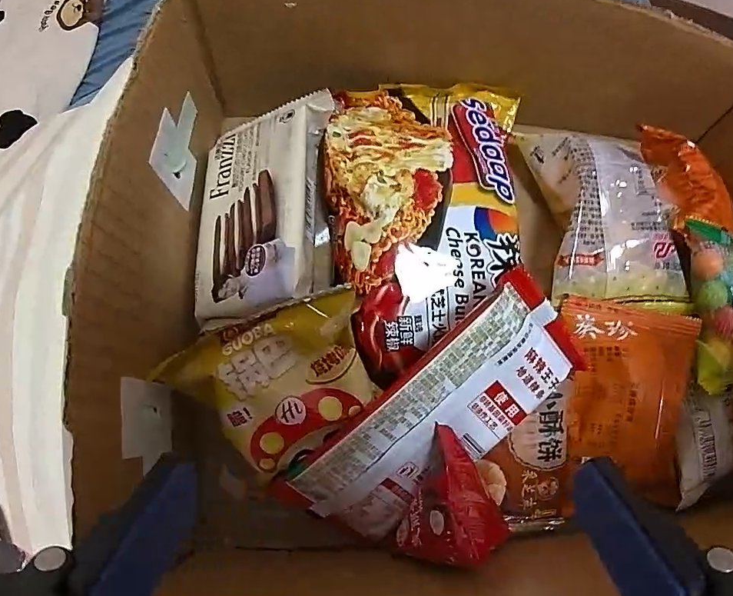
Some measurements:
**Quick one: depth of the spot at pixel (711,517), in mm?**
It's 169 mm away.

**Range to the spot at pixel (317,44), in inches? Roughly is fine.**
8 in.

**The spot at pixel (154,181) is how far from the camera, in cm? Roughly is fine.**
Maybe 18 cm.

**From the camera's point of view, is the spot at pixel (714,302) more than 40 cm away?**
No.

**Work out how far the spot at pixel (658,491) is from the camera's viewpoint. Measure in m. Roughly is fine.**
That's 0.19 m.

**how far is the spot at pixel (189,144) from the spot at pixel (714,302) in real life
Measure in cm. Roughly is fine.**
I'd say 27 cm.

